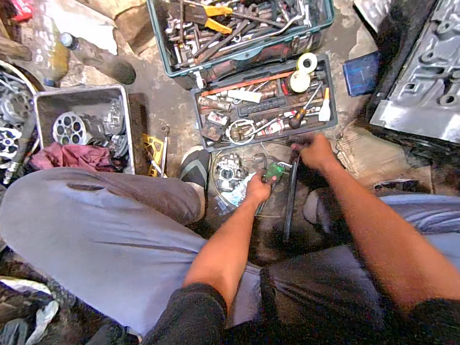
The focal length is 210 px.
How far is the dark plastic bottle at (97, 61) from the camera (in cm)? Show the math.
Opposite edges: (59, 38), (135, 78)
True size ≈ 25.4 cm
Size in the image = √((135 - 59)² + (78 - 38)²) = 86 px
Depth = focal length · true size / size in the image = 210 · 25.4 / 86 = 62.0 cm
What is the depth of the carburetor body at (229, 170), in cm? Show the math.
Opposite edges: (230, 153), (230, 191)
True size ≈ 13.0 cm
Size in the image = 191 - 153 = 38 px
Depth = focal length · true size / size in the image = 210 · 13.0 / 38 = 71.8 cm
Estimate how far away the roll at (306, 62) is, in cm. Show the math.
Opposite edges: (307, 52), (307, 73)
True size ≈ 6.3 cm
Size in the image = 73 - 52 = 21 px
Depth = focal length · true size / size in the image = 210 · 6.3 / 21 = 63.0 cm
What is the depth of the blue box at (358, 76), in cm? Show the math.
Opposite edges: (378, 50), (349, 95)
True size ≈ 16.5 cm
Size in the image = √((378 - 349)² + (95 - 50)²) = 54 px
Depth = focal length · true size / size in the image = 210 · 16.5 / 54 = 64.2 cm
